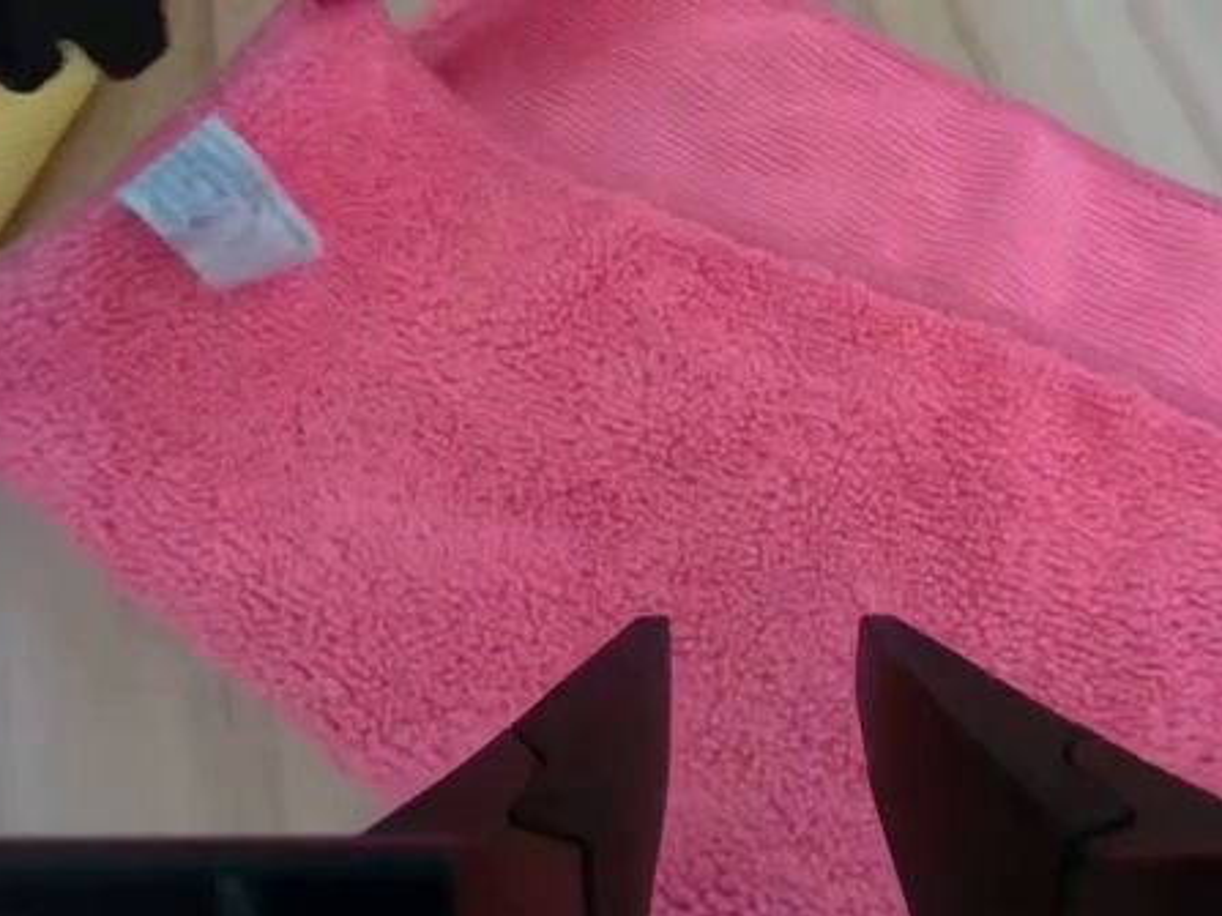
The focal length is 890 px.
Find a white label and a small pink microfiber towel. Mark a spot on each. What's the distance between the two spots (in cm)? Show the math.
White label: pixel (203, 195), depth ≈ 15.0 cm
Small pink microfiber towel: pixel (758, 351), depth ≈ 16.9 cm
Gap across the image ≈ 9.9 cm
Depth gap = 16.9 − 15.0 = 1.9 cm
Straight-line distance = √(gap across the image² + depth gap²) = √(9.9² + 1.9²) = 10.1 cm
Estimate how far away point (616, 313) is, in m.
0.173
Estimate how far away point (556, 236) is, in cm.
17.9
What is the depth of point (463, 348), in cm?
17.1
